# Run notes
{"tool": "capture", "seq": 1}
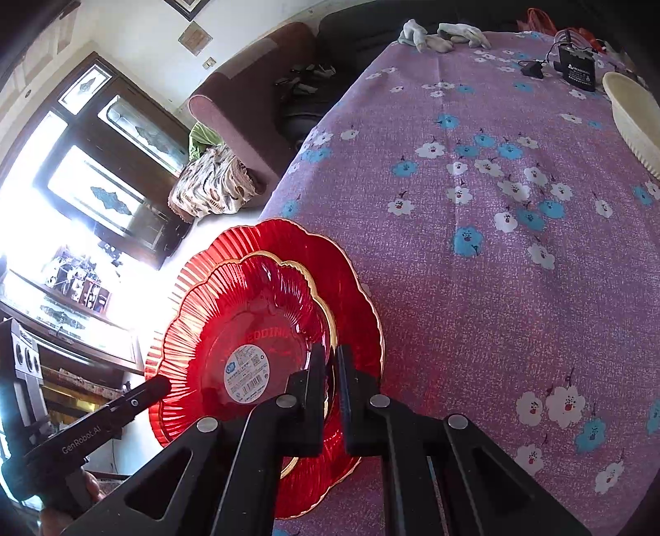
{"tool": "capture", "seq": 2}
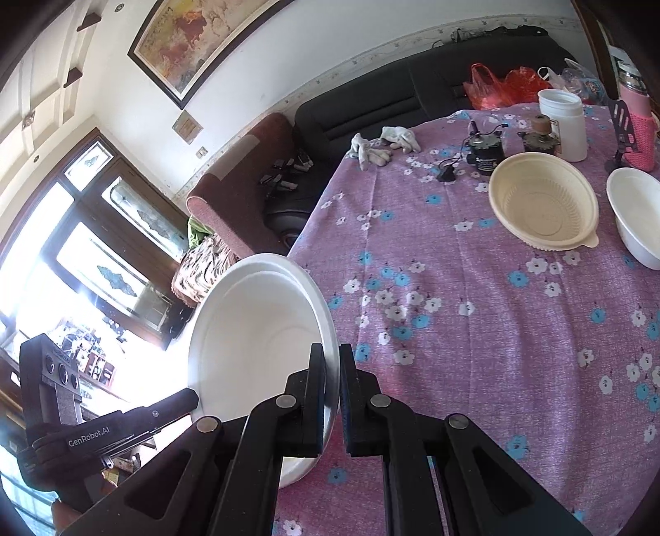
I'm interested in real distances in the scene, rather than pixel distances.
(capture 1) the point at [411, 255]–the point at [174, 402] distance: 219 mm
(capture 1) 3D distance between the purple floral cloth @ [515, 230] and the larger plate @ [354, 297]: 119 mm
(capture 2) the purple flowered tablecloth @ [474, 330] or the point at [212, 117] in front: The purple flowered tablecloth @ [474, 330]
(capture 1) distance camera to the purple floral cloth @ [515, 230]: 130 mm
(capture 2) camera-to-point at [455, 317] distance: 246 mm
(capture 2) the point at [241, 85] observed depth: 1411 mm
